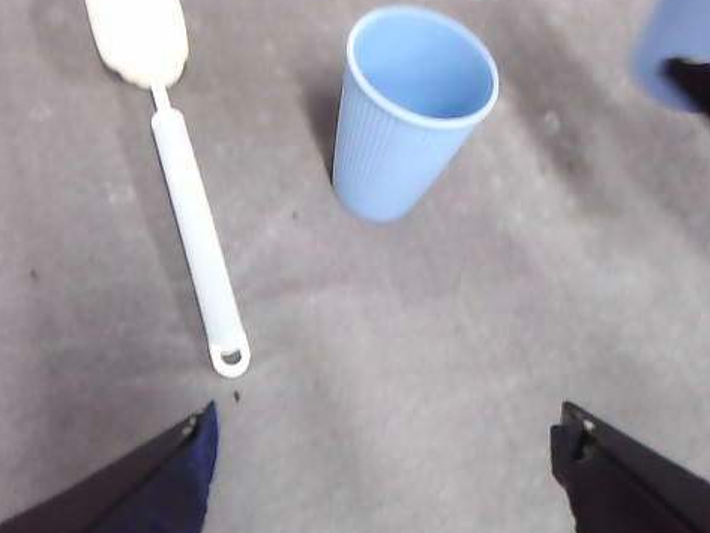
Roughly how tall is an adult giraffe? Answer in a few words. About 5 metres
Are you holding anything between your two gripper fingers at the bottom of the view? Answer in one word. No
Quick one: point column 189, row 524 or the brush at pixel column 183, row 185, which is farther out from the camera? The brush at pixel column 183, row 185.
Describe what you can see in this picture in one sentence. A light blue ribbed cup and a white long-handled utensil rest on a stained grey surface, with dark gripper fingers at the lower corners and another blurry blue object at the upper right.
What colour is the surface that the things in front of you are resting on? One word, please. Grey
